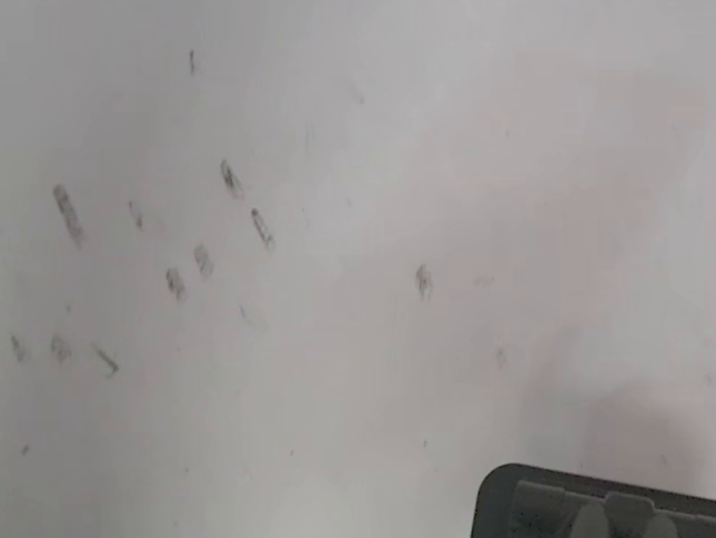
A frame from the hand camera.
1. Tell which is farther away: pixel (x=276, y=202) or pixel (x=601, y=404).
Pixel (x=276, y=202) is deeper.
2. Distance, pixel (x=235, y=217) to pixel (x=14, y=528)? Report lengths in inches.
4.3 in
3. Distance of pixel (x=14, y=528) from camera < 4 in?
no
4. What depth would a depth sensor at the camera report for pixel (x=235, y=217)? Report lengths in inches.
Approximately 9.8 in.
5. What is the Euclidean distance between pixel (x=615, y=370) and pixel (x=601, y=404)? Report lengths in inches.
0.4 in or so.
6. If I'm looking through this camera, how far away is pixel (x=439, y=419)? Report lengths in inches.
That's 8.3 in.
